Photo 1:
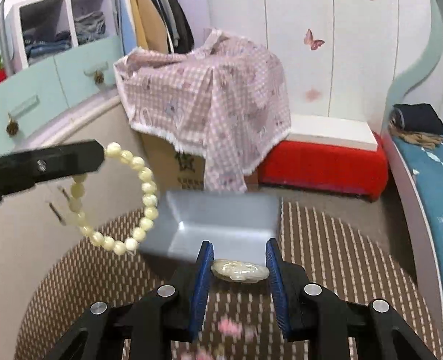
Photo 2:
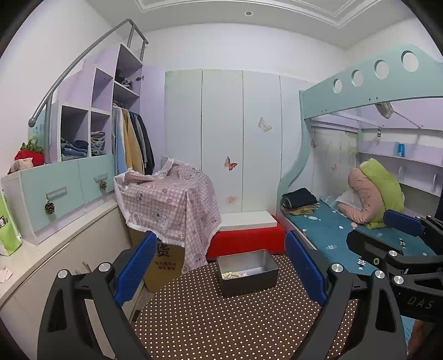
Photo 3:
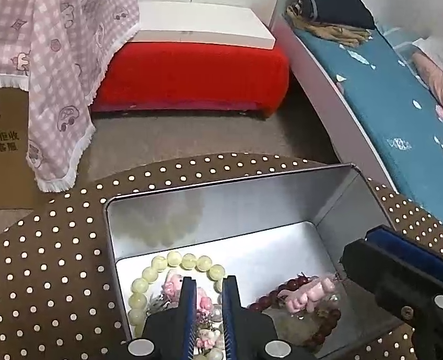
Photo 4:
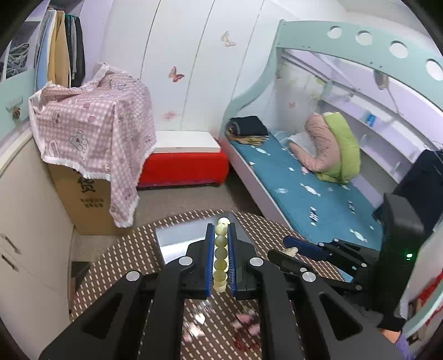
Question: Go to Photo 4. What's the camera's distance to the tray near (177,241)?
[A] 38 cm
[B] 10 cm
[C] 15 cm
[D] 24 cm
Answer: [D] 24 cm

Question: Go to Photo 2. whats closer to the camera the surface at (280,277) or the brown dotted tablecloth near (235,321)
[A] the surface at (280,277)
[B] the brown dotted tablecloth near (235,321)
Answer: [B] the brown dotted tablecloth near (235,321)

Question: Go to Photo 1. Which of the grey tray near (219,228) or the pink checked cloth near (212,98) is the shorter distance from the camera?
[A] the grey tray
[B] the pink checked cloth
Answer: [A] the grey tray

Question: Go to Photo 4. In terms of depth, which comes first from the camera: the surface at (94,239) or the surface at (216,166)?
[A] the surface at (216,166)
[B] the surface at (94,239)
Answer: [B] the surface at (94,239)

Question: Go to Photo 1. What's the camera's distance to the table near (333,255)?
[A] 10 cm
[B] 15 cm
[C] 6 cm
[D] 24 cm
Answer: [D] 24 cm

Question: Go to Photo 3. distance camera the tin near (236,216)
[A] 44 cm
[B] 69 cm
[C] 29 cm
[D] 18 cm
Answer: [D] 18 cm

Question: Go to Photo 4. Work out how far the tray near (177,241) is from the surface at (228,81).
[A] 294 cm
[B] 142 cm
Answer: [B] 142 cm

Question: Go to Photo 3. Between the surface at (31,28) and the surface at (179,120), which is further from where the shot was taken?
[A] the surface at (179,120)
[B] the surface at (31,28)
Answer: [A] the surface at (179,120)

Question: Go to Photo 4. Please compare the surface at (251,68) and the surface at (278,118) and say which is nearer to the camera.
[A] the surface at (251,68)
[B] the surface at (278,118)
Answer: [A] the surface at (251,68)

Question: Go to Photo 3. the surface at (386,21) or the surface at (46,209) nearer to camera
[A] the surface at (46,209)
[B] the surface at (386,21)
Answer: [A] the surface at (46,209)

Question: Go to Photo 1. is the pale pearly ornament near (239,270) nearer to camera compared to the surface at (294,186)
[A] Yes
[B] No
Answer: [A] Yes

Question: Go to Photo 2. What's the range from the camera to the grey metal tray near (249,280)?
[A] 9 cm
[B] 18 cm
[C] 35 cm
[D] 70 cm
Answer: [C] 35 cm

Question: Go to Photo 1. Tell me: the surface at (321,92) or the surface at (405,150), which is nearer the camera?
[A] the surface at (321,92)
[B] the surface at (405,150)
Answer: [B] the surface at (405,150)

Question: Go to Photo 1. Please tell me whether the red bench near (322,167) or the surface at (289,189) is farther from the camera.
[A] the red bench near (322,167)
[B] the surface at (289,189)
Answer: [B] the surface at (289,189)

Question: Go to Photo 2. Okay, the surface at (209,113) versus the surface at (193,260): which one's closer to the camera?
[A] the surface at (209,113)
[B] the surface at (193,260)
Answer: [B] the surface at (193,260)

